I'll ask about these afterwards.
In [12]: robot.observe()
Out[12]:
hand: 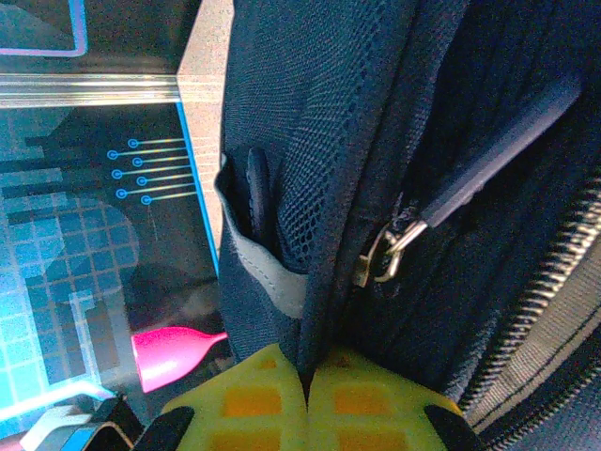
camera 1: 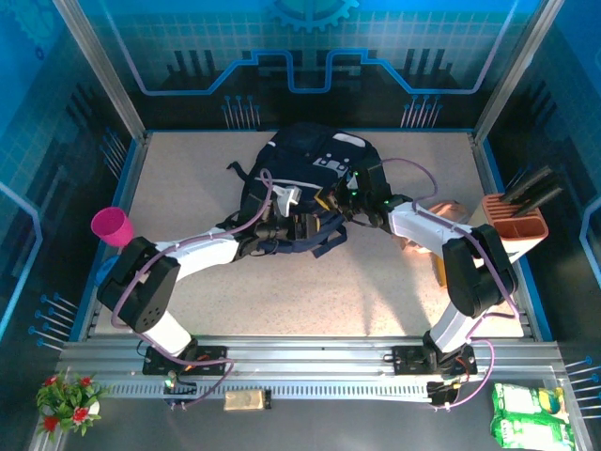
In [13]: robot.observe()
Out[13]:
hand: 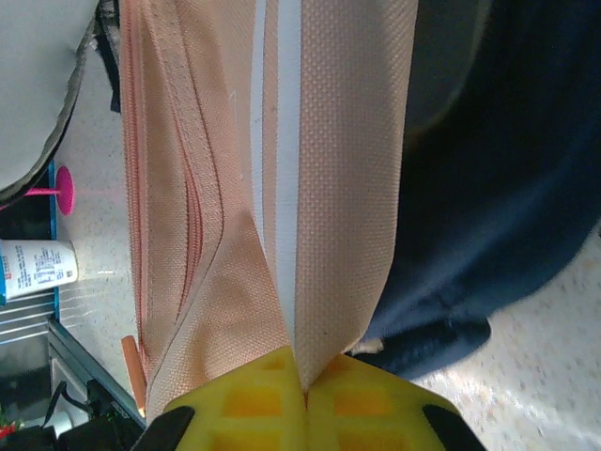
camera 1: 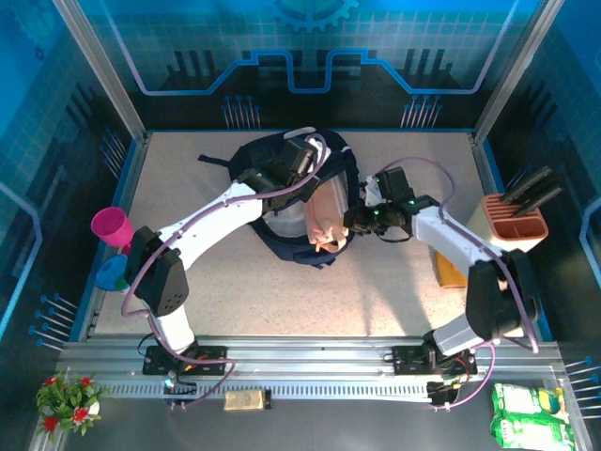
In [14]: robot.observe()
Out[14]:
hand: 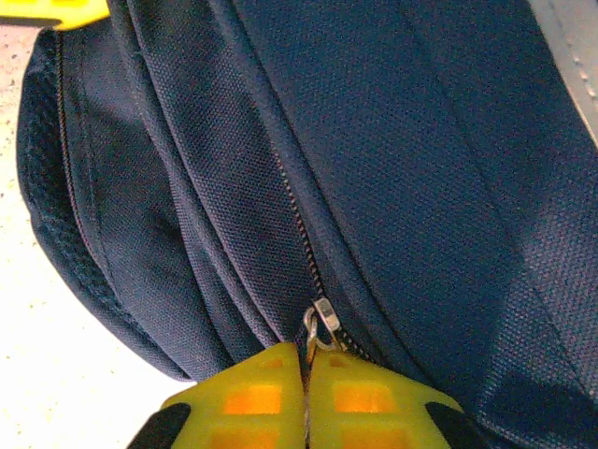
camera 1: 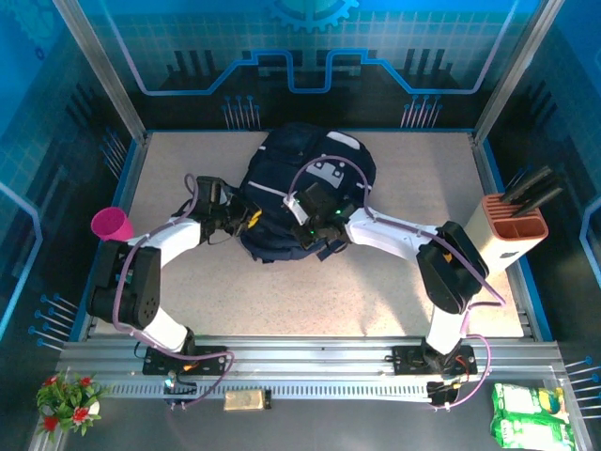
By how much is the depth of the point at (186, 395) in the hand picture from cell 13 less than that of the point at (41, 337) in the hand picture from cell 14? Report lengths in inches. 4.6 inches.
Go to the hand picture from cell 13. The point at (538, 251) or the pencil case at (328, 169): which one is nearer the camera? The pencil case at (328, 169).
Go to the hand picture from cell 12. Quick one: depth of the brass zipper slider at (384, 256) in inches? Approx. 3.0 inches.
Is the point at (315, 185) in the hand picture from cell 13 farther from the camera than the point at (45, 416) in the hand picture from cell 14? No.
